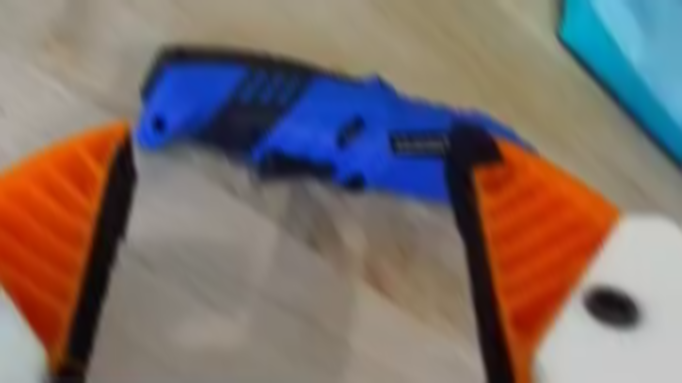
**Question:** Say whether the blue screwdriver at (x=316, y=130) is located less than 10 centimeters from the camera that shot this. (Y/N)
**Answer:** N

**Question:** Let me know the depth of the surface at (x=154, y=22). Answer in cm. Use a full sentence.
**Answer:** Relative to the camera, the surface at (x=154, y=22) sits at a depth of 31.6 centimeters.

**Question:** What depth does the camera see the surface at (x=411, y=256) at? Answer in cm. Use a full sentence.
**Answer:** The surface at (x=411, y=256) appears at a camera distance of 37.4 centimeters.

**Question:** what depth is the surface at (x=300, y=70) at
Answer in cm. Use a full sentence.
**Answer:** Along the camera's viewing axis, the surface at (x=300, y=70) is 30.3 centimeters out.

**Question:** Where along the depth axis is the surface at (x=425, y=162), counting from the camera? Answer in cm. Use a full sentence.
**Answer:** Seen from the camera, the surface at (x=425, y=162) lies at a depth of 32.2 centimeters.

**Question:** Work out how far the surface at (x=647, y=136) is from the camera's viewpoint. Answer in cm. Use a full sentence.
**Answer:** Relative to the camera, the surface at (x=647, y=136) sits at a depth of 47.3 centimeters.

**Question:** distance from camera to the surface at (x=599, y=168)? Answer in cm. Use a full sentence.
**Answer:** By my estimate, the surface at (x=599, y=168) is 44.8 centimeters from the camera.

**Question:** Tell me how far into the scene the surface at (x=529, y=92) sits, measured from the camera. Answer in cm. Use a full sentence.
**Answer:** The scene depth at the surface at (x=529, y=92) is 42.7 centimeters.

